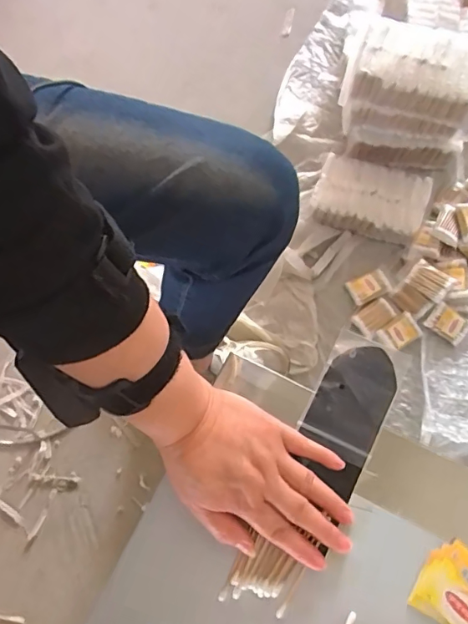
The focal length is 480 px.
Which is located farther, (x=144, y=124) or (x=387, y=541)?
(x=144, y=124)

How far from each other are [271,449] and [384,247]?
635 millimetres

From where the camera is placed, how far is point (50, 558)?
80.3 centimetres

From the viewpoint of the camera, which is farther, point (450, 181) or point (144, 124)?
point (450, 181)

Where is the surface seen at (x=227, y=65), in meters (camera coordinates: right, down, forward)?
(-0.012, -0.590, 1.168)

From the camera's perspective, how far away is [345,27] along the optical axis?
1.028m

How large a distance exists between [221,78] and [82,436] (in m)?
0.866

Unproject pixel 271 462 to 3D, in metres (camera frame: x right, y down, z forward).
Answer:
(0.029, 0.116, 0.367)

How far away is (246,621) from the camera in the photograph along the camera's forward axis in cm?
36.5

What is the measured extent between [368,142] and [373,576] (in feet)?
2.601

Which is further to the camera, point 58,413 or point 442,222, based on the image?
point 442,222

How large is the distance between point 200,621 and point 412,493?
19.2 centimetres

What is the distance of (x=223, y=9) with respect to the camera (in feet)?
3.872

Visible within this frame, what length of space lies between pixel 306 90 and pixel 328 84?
0.051m

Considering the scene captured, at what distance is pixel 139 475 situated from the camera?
32.99 inches

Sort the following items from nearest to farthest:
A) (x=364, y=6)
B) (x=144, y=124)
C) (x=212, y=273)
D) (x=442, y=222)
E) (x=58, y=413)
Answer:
(x=58, y=413)
(x=144, y=124)
(x=212, y=273)
(x=442, y=222)
(x=364, y=6)

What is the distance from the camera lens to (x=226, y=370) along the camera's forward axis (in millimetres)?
426

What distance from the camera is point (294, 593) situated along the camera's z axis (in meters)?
0.370

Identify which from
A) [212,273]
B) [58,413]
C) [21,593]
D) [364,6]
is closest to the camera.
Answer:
[58,413]

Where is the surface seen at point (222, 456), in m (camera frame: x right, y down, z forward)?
(-0.008, 0.109, 0.363)

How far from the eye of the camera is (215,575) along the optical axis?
37.6 centimetres

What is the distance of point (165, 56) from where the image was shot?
1.152 metres

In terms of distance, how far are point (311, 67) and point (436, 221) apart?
44.3cm
